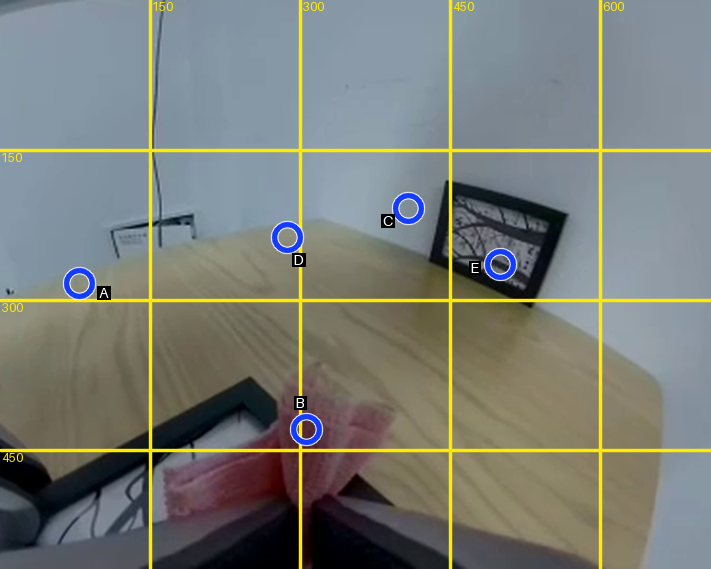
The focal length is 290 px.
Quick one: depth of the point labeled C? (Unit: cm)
43.3 centimeters.
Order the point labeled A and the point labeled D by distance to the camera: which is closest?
That would be the point labeled A.
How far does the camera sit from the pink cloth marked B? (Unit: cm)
9.1 centimeters.
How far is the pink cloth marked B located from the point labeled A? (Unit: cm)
The distance is about 39.4 centimeters.
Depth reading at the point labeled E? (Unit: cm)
That's 34.0 centimeters.
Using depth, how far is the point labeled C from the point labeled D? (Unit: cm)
Just about 18.7 centimeters.
